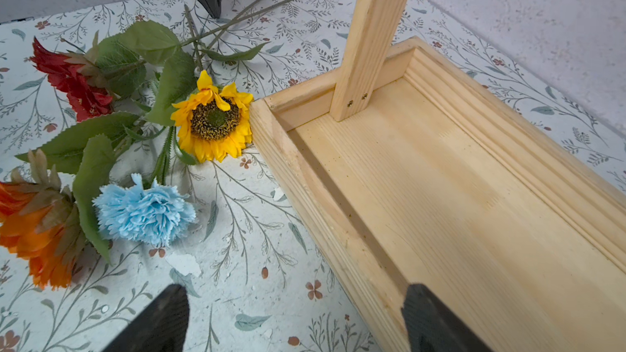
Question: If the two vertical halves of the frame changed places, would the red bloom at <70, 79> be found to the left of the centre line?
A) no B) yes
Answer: A

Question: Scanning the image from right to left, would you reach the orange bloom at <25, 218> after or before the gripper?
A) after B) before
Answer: A

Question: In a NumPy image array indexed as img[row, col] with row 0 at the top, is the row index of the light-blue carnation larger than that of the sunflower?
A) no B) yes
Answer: B

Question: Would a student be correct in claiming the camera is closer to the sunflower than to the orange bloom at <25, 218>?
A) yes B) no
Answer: B

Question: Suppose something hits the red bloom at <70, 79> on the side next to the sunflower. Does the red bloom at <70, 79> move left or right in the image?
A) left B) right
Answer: A

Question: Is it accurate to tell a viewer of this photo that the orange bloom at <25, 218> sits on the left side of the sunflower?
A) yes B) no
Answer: A

